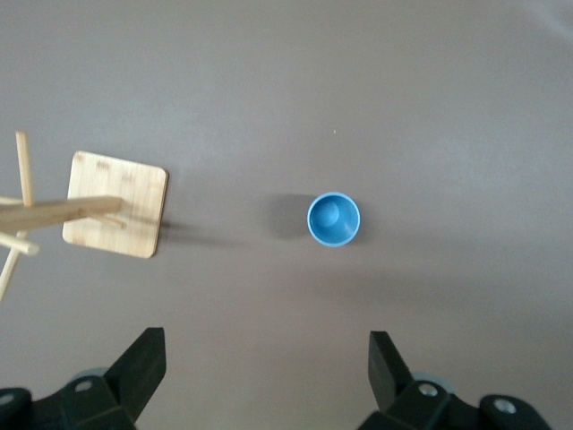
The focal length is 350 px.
Operator: Which is farther out, the surface at <42, 183> or the surface at <29, 174>?
a) the surface at <42, 183>
b) the surface at <29, 174>
Robot: a)
Operator: How much distance separates the camera from the surface at <335, 227>?
a) 0.307 metres
b) 0.601 metres
Robot: b)
Operator: the depth at the surface at <44, 108>?
a) 0.948 metres
b) 0.589 metres
Robot: b)
